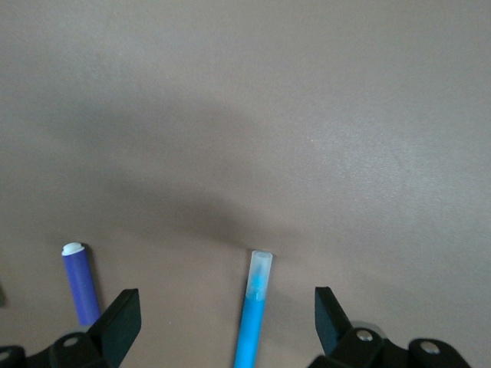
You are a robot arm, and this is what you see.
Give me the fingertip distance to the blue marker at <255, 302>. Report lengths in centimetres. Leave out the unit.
6.5

